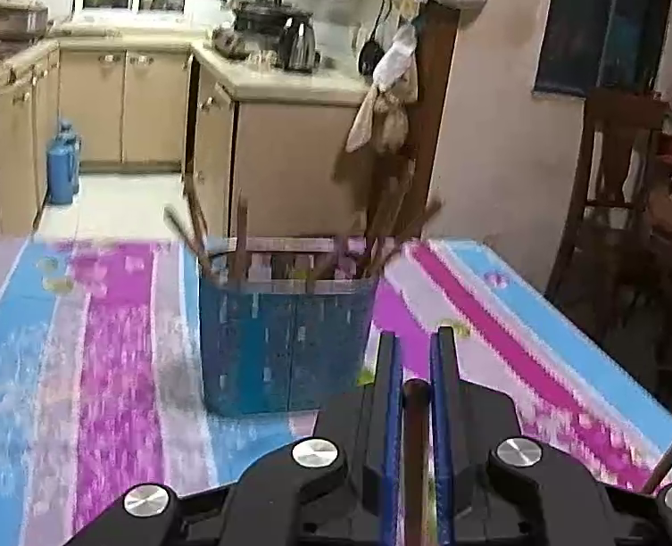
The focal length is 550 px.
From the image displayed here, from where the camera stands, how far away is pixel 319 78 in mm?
1996

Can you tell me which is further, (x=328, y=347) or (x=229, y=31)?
(x=229, y=31)

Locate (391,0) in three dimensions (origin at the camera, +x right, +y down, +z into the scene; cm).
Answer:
(17.1, -92.0, 169.5)

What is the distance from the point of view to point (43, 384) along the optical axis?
47.8 centimetres

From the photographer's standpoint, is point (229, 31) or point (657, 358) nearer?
point (657, 358)

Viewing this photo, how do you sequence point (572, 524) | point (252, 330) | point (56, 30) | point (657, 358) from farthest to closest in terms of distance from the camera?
point (56, 30), point (657, 358), point (252, 330), point (572, 524)

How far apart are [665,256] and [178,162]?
9.069ft

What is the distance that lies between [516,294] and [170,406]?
50.5 cm

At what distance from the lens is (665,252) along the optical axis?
3.651 ft

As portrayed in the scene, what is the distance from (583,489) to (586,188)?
2.159 m

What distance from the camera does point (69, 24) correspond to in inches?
110.70

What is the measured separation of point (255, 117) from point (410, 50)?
0.548 meters

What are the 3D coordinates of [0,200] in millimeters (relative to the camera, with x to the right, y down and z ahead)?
(-1153, -203, 1611)

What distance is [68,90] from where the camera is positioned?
2.747 m

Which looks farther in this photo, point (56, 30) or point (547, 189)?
point (56, 30)

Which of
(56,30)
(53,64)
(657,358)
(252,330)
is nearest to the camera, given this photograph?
(252,330)

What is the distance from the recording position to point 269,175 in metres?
1.869

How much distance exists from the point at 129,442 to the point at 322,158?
5.166 ft

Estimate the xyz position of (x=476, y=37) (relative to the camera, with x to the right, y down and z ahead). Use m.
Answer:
(0.427, -0.730, 1.559)

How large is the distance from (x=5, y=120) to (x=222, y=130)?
0.811 m

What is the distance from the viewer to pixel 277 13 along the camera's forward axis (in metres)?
2.109

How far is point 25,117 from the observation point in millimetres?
1911

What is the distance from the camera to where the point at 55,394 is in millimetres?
469
